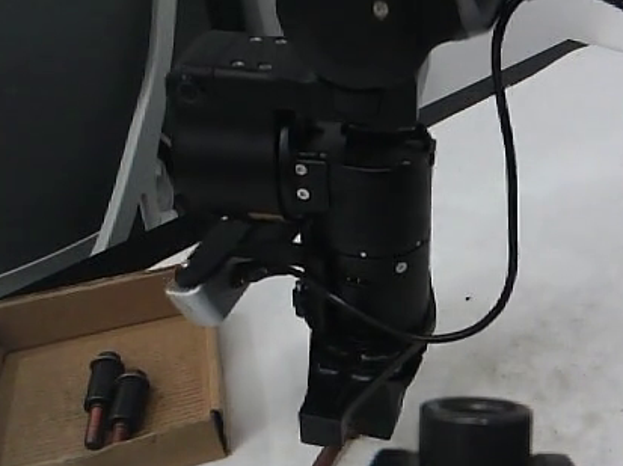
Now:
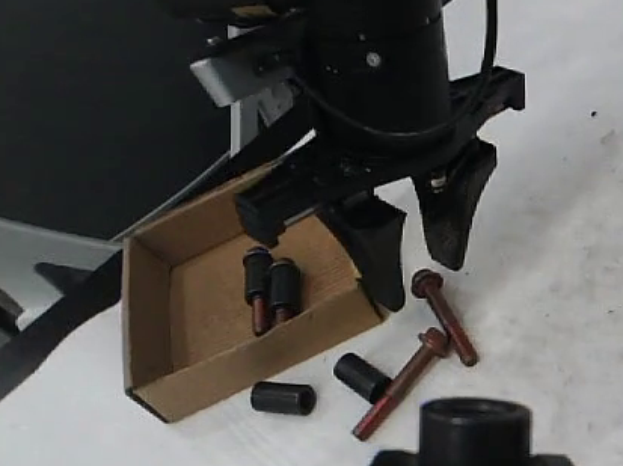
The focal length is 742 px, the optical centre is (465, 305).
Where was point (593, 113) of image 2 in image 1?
[467, 298]
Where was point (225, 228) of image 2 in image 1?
[81, 324]
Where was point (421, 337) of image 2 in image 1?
out of view
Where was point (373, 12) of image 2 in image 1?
moved
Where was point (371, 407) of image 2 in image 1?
out of view
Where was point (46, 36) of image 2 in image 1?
out of view
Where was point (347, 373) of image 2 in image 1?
out of view
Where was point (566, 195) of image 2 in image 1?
[430, 367]
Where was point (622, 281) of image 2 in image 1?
hidden
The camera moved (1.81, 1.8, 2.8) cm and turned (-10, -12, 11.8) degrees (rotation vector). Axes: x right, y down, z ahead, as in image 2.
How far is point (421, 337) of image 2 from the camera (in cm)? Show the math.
Same point in image 1: out of view, so can't triangulate
Depth by eye ≈ 41.9 cm
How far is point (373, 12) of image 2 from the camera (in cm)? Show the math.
Same point in image 1: it moved, so can't triangulate
Depth by eye ≈ 28.7 cm
